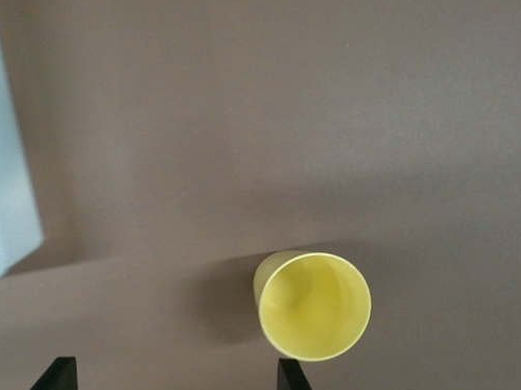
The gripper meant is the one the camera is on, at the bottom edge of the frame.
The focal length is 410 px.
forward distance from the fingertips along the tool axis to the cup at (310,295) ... 0.18 m.
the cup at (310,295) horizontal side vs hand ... Right.
